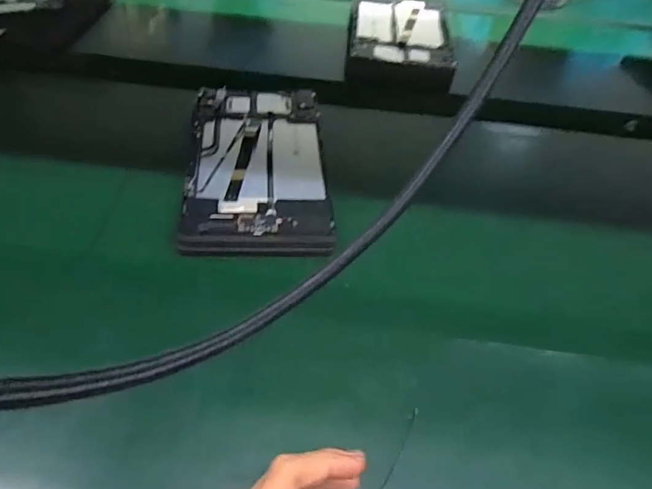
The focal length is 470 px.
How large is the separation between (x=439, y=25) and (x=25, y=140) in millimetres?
1010

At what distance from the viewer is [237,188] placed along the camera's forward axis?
48.3 centimetres

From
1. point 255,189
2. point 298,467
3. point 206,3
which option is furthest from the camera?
point 206,3

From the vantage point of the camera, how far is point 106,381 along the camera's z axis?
0.305ft

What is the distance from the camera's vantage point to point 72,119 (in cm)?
122.8

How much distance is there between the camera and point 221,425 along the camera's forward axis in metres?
0.369

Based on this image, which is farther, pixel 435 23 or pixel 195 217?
pixel 435 23

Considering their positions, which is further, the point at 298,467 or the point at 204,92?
the point at 204,92

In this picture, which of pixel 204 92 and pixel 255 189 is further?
pixel 204 92

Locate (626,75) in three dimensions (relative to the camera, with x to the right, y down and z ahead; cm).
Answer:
(54.5, -31.5, 91.0)

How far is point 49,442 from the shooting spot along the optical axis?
0.325 m

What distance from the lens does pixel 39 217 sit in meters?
0.582

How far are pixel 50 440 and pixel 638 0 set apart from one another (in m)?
1.432

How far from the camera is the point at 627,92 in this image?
89.9 centimetres

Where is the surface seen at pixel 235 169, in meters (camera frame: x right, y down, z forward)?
(-0.100, -0.083, 0.502)

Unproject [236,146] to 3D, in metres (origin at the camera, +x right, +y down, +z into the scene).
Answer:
(-0.103, -0.113, 0.523)

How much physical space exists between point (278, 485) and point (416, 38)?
658mm

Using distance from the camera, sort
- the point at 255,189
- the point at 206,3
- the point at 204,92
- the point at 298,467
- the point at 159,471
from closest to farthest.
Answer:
the point at 298,467
the point at 159,471
the point at 255,189
the point at 204,92
the point at 206,3

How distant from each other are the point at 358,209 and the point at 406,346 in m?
0.160

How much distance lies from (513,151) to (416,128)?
1044mm

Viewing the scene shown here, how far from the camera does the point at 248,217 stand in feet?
1.503

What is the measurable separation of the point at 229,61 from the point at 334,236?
1.020m

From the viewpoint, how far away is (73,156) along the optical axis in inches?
49.80
